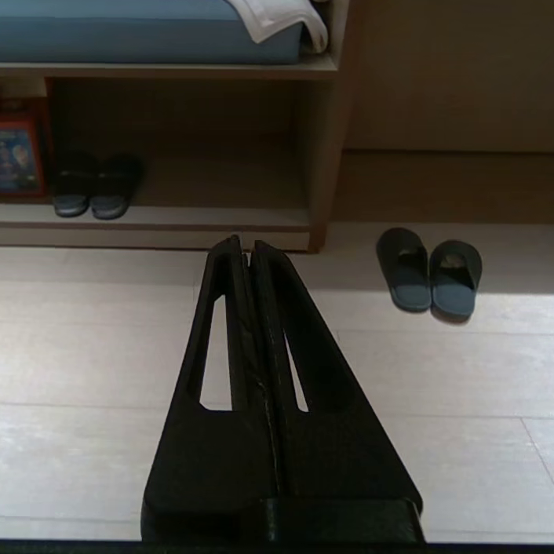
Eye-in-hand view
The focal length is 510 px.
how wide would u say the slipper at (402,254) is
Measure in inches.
Somewhere near 4.0 inches.
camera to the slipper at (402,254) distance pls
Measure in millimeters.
1154 millimeters, roughly.
